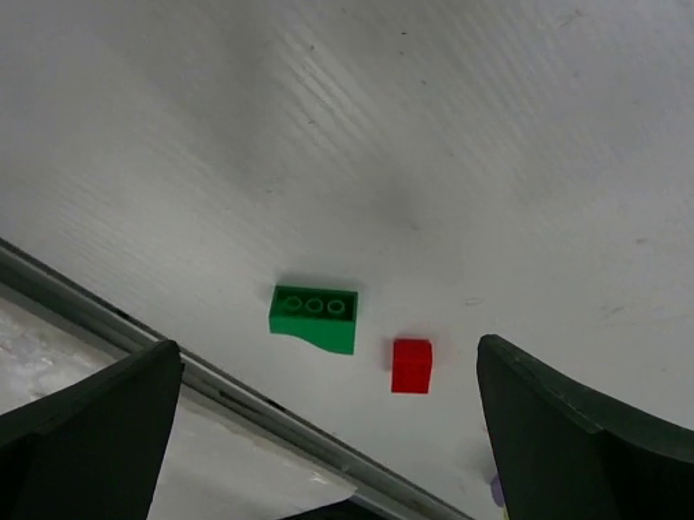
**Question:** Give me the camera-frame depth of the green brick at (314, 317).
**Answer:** 7.8 inches

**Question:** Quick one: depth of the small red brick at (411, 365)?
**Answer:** 8.6 inches

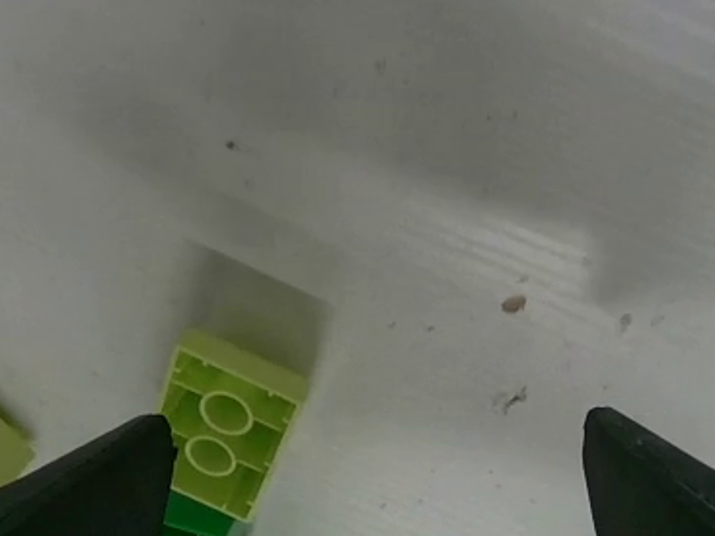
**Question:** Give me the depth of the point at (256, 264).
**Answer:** 7.2 inches

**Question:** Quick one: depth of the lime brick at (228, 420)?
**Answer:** 7.3 inches

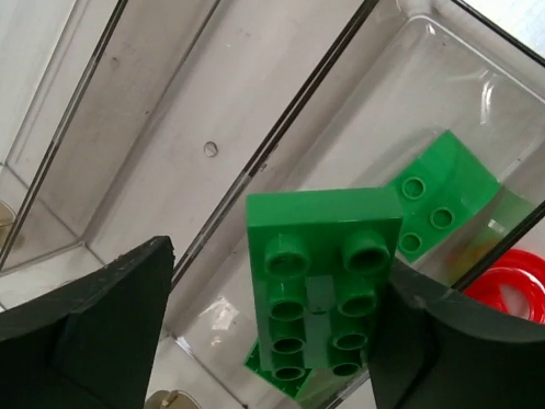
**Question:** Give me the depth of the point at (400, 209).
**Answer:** 3.3 inches

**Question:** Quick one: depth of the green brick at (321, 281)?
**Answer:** 3.7 inches

